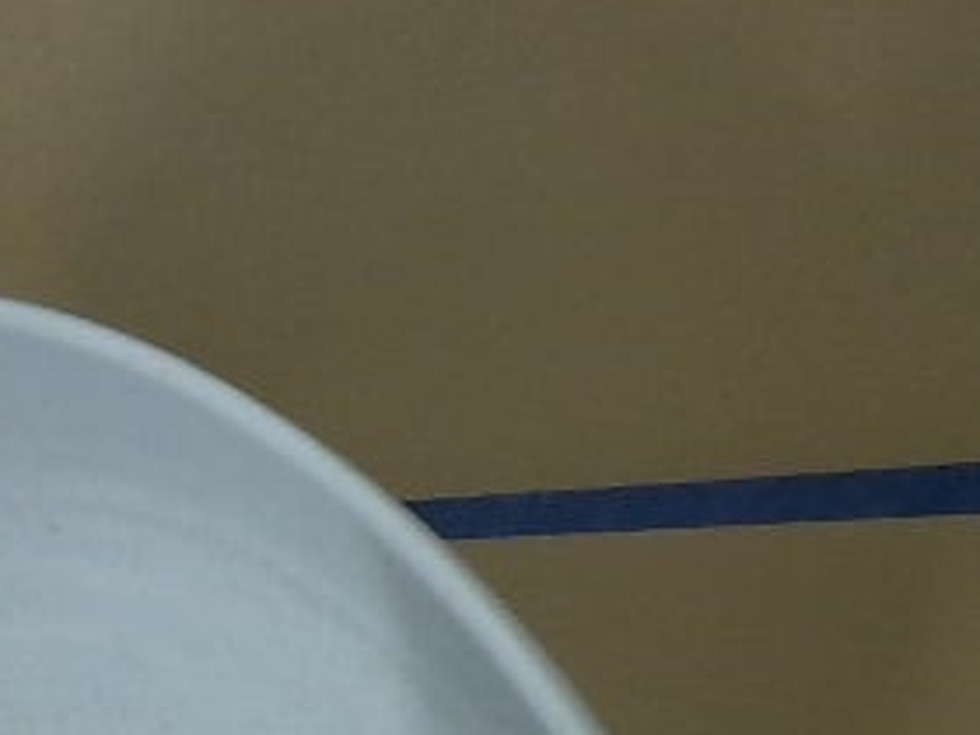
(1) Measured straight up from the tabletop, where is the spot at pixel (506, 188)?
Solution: Around 0.0 cm.
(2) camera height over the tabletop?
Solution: Around 30.3 cm.
